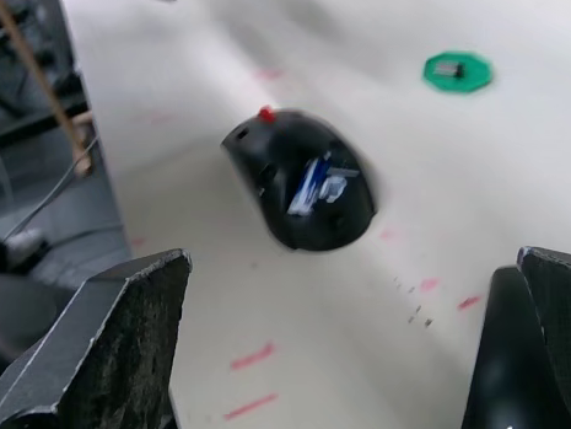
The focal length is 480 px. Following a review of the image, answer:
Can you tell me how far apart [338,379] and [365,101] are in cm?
19.4

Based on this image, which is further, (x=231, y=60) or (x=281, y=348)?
(x=231, y=60)

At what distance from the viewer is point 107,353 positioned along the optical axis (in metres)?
0.065

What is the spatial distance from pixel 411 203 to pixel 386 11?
218 millimetres

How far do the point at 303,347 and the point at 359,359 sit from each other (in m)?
0.025

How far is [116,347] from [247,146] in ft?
0.679

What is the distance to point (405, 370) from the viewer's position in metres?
0.193

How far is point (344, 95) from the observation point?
0.328 meters

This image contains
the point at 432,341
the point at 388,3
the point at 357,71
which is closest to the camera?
the point at 432,341

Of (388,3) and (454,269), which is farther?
(388,3)

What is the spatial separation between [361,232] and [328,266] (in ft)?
0.085

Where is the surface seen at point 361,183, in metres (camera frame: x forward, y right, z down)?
(0.249, 0.040, -0.016)

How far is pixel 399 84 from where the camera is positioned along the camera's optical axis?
0.328m

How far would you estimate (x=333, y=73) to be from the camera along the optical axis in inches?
13.71

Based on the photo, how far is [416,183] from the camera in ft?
0.868

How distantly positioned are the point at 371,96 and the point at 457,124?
0.062 m

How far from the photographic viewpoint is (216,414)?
0.628ft

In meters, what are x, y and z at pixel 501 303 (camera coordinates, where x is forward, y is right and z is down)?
(0.191, 0.089, 0.037)

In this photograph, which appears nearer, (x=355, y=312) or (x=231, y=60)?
(x=355, y=312)

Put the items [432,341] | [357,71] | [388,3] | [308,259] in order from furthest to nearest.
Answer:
[388,3], [357,71], [308,259], [432,341]

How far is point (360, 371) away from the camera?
0.195m

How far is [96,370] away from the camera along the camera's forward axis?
0.062 metres

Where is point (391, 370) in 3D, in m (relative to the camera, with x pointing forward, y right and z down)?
(0.194, 0.044, 0.065)
